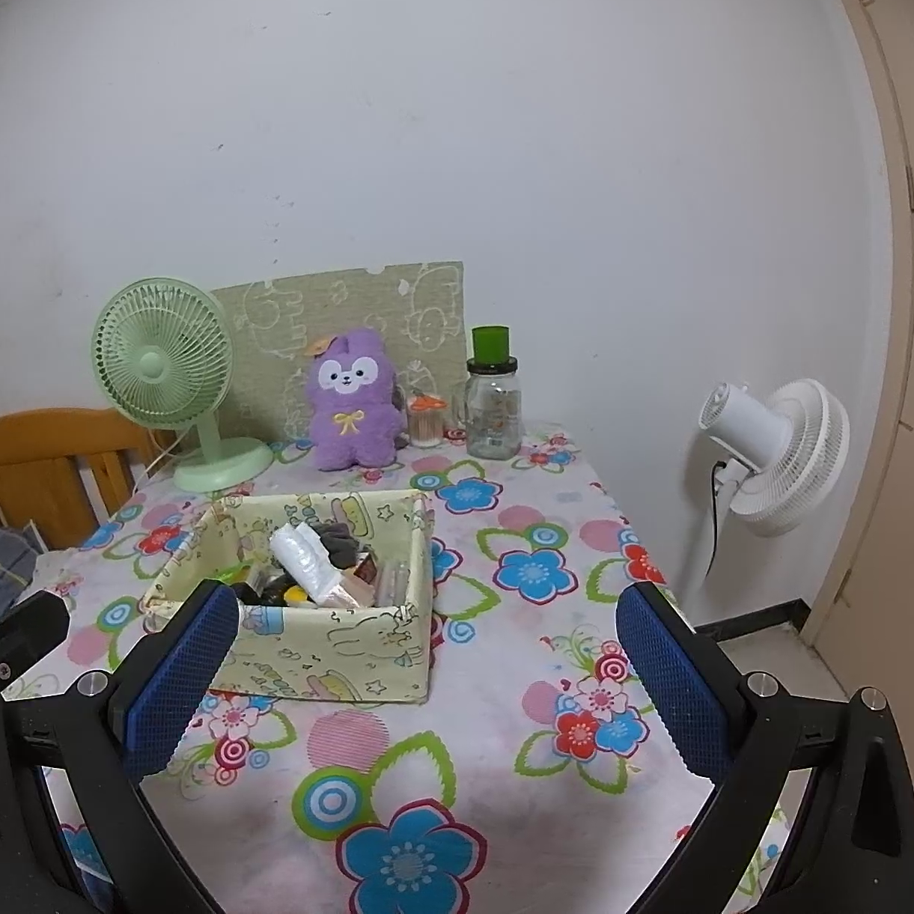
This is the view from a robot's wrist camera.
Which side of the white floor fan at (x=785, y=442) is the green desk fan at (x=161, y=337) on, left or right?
Left
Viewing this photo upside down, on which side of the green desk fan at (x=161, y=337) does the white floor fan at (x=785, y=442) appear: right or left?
Left
